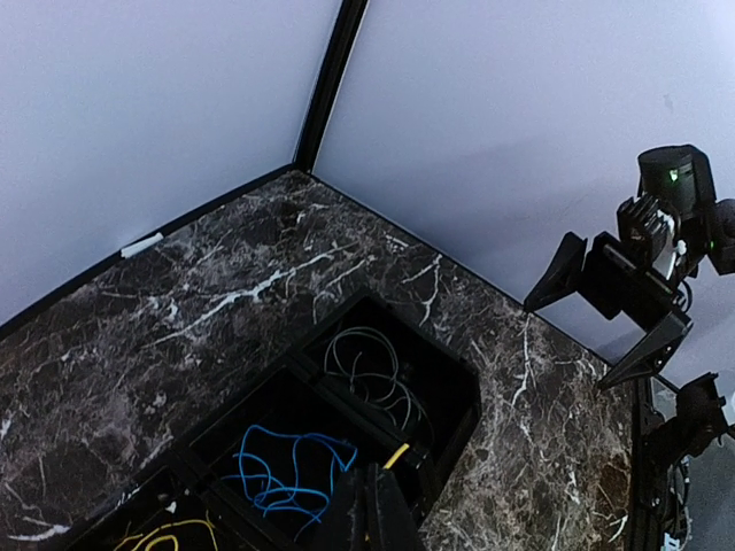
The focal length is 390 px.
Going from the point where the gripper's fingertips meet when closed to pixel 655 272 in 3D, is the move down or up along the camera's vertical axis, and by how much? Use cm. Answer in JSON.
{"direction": "up", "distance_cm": 5.8}

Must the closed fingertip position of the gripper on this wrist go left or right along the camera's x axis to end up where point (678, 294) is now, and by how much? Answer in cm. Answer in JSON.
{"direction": "right", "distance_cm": 25.6}

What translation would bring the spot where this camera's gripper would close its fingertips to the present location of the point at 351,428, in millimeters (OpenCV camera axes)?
(-7, 63, 196)

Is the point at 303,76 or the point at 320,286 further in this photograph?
the point at 303,76

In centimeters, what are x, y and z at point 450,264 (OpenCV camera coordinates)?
(14.8, -2.0, 61.6)

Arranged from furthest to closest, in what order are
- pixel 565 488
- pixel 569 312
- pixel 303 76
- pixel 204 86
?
pixel 569 312 → pixel 303 76 → pixel 204 86 → pixel 565 488

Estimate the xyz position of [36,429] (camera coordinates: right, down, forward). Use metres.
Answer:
(-0.282, 0.134, 0.247)

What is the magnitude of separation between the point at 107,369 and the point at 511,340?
0.507m

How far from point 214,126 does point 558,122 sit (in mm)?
494

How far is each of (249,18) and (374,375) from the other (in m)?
0.455

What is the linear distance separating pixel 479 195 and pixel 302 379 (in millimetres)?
464

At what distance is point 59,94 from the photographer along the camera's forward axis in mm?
259

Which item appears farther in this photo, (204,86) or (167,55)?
(204,86)

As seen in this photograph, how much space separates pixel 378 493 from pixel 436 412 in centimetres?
34.5

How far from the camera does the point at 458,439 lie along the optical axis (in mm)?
342

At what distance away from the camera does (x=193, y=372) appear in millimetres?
351

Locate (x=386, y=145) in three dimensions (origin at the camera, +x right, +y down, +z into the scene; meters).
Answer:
(0.050, -0.232, 0.666)

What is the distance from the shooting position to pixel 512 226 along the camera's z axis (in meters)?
0.624

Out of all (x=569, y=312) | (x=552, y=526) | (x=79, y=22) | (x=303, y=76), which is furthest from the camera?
(x=569, y=312)

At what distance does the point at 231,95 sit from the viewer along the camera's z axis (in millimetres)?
475

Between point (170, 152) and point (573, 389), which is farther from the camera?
point (573, 389)

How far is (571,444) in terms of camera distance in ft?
1.383

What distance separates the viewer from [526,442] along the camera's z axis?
16.06 inches

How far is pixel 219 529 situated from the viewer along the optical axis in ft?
0.833

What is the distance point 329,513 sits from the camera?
2.82 inches

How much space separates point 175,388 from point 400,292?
0.314m

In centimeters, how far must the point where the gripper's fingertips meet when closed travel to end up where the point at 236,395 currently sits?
20.1
